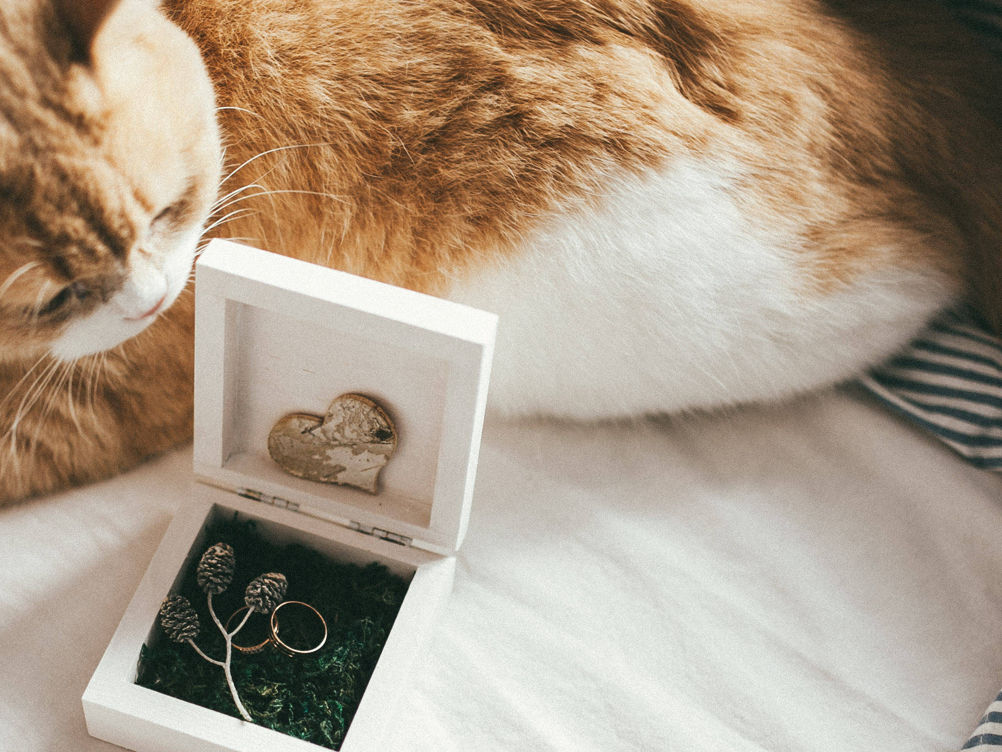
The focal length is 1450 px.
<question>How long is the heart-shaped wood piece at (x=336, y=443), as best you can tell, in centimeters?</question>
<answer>I make the heart-shaped wood piece at (x=336, y=443) about 4 cm.</answer>
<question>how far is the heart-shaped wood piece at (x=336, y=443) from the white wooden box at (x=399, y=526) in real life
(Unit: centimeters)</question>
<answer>Around 3 cm.</answer>
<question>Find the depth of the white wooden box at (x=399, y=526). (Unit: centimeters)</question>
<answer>That's 44 cm.</answer>
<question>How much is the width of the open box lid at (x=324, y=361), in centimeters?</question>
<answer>About 9 cm across.</answer>
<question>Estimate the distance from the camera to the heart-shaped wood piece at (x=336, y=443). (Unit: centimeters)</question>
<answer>43 cm.</answer>
